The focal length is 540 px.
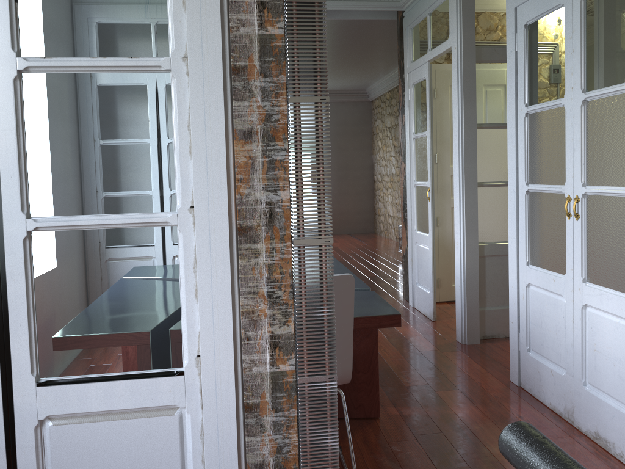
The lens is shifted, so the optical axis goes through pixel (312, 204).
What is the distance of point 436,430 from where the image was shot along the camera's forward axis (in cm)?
266

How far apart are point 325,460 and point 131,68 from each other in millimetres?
1241

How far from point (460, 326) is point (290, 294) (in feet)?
9.07

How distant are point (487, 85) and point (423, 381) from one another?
2163 millimetres

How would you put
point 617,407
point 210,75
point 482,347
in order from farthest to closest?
1. point 482,347
2. point 617,407
3. point 210,75

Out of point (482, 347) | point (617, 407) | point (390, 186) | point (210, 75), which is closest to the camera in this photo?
point (210, 75)

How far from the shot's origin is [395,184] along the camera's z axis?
9838 mm

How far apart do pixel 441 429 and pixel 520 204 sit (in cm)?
131

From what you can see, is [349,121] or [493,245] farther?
[349,121]

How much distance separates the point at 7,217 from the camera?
57.4 inches

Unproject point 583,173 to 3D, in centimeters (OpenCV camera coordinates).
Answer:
(127, -14, 252)

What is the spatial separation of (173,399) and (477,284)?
289 centimetres

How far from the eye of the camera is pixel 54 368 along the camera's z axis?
151 centimetres

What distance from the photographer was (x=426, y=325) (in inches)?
176

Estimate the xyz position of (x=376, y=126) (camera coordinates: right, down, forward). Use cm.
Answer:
(131, -160, 1109)

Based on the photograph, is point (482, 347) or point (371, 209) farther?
point (371, 209)

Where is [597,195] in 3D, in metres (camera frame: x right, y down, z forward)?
(1.29, -0.04, 2.44)

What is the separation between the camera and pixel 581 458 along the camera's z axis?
7.76 ft

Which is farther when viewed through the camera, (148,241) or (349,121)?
(349,121)

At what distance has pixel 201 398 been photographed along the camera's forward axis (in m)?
1.55

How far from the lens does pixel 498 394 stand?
121 inches

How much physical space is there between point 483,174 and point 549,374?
1.61 metres

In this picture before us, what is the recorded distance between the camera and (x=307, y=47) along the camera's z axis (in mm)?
1496
